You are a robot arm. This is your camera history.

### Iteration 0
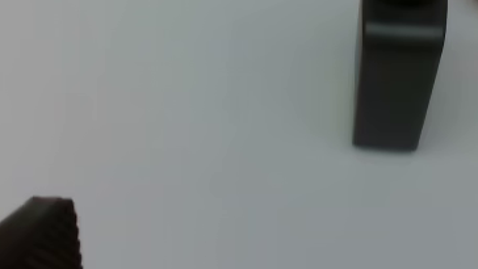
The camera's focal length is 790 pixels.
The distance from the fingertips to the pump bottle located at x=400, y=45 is 19.6 cm.

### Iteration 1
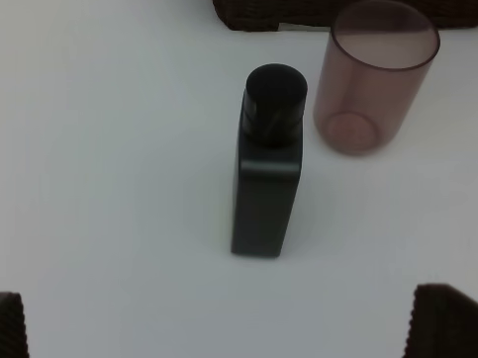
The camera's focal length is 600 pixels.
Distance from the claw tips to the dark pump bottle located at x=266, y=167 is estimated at 19.4 cm.
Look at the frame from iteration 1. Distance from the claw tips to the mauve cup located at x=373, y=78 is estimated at 27.4 cm.
